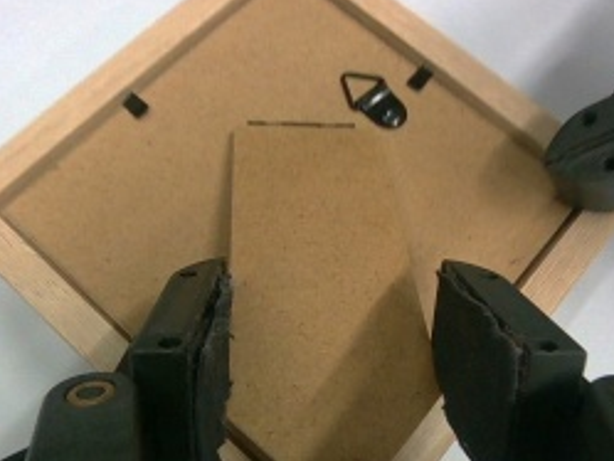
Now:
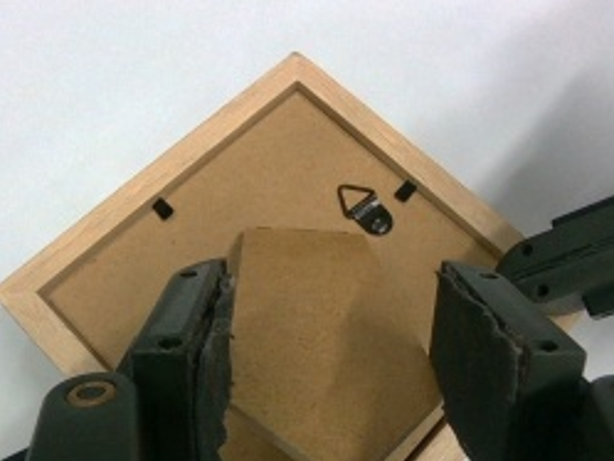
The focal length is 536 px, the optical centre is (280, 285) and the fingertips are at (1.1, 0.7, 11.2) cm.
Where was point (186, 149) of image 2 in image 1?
[159, 34]
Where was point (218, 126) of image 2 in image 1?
[196, 8]
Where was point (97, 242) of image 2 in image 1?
[58, 145]
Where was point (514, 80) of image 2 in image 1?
out of view
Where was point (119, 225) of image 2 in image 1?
[84, 124]
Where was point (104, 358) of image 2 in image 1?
[73, 278]
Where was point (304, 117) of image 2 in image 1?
out of view
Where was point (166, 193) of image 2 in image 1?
[139, 87]
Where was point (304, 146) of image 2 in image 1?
[299, 30]
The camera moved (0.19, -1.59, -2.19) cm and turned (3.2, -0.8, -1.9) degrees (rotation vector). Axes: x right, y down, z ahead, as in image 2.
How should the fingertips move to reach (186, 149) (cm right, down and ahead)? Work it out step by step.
Match in image 1: (159, 34)
Lens distortion: small
Corrected for the turn = (159, 34) rotated by (-3.2, 0.8, 1.9) degrees = (177, 67)
Parallax in y = 67 - 149 = -82 px
Pixels from centre = 67 - 285 = -218 px
Depth = (focal length * move down - pixels from centre * move ahead) / parallax = (536 * (-1.59) - (-218) * (-2.19)) / (-82) = (-852.24 - 477.42) / (-82) = -1329.66 / (-82) = 16.2 cm
Right of the camera = (x - centre x) * depth / focal length = (186 - 280) * 16.2 / 536 = -2.8 cm
Down from the camera = (y - centre y) * depth / focal length = (149 - 285) * 16.2 / 536 = -4.1 cm
From the fingertips = (right, down, depth) - fingertips = (-2.8, -4.1, 16.2) - (1.1, 0.7, 11.2) = (-3.9, -4.8, 5.0) cm
If I closed now, would that point be between the fingertips? no
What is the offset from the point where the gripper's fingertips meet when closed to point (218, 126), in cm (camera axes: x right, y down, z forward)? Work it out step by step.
Match in image 1: (196, 8)
Lens distortion: small
Corrected for the turn = (196, 8) rotated by (-3.2, 0.8, 1.9) degrees = (214, 43)
Parallax in y = 43 - 126 = -83 px
Pixels from centre = 43 - 285 = -242 px
Depth = (focal length * move down - pixels from centre * move ahead) / parallax = (536 * (-1.59) - (-242) * (-2.19)) / (-83) = (-852.24 - 529.98) / (-83) = -1382.22 / (-83) = 16.7 cm
Right of the camera = (x - centre x) * depth / focal length = (218 - 280) * 16.7 / 536 = -1.9 cm
Down from the camera = (y - centre y) * depth / focal length = (126 - 285) * 16.7 / 536 = -5.0 cm
From the fingertips = (right, down, depth) - fingertips = (-1.9, -5.0, 16.7) - (1.1, 0.7, 11.2) = (-3.0, -5.7, 5.5) cm
If I closed now, would that point be between the fingertips? no
